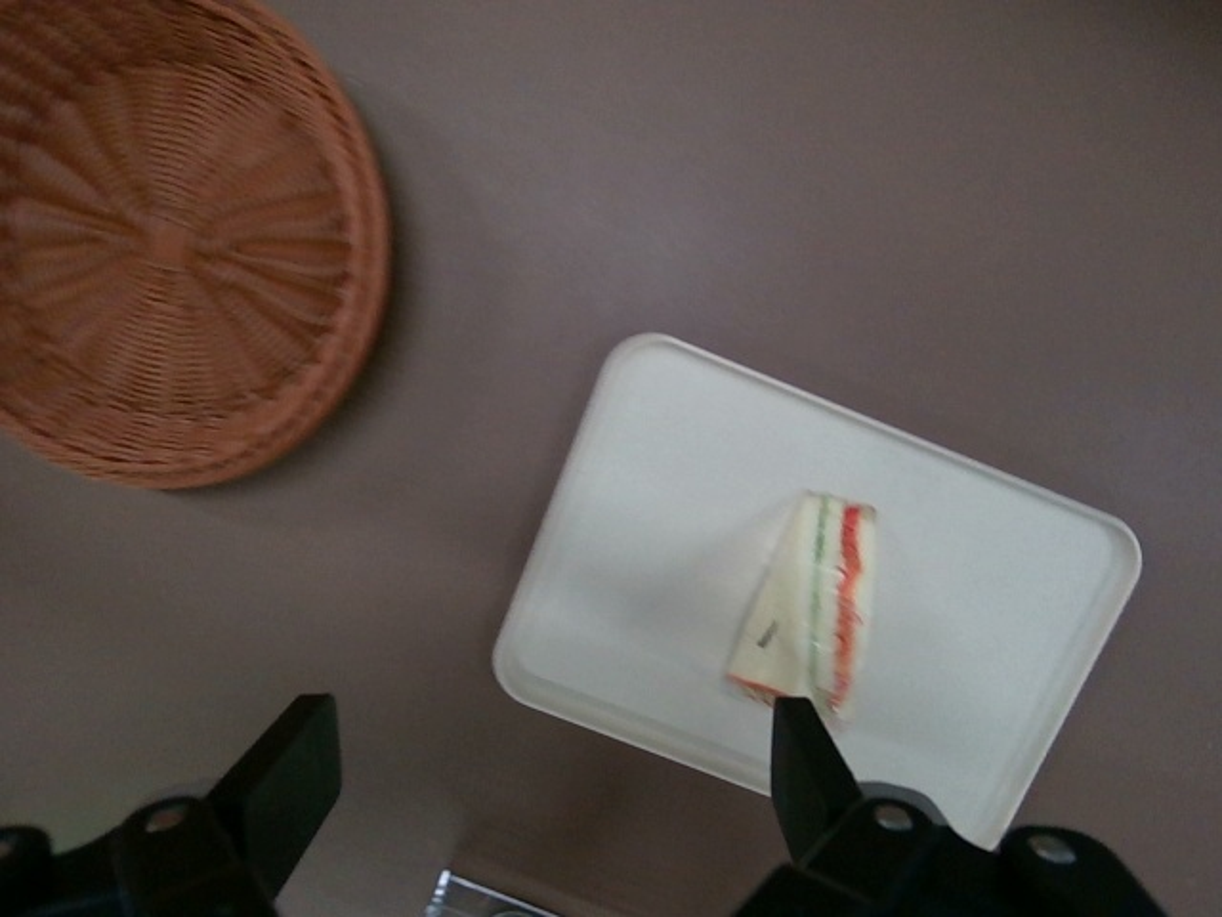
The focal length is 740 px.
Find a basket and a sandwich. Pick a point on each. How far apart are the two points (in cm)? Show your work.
Basket: at (163, 230), depth ≈ 46.1 cm
Sandwich: at (816, 604), depth ≈ 49.7 cm
Gap across the image ≈ 48.3 cm
Depth gap = 49.7 - 46.1 = 3.6 cm
Distance = √(gap across the image² + depth gap²) = √(48.3² + 3.6²) = 48.4 cm
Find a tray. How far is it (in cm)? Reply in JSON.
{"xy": [631, 572], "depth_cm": 50.2}
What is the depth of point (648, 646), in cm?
50.9
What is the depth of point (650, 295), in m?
0.477
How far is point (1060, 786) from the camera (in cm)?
51.7
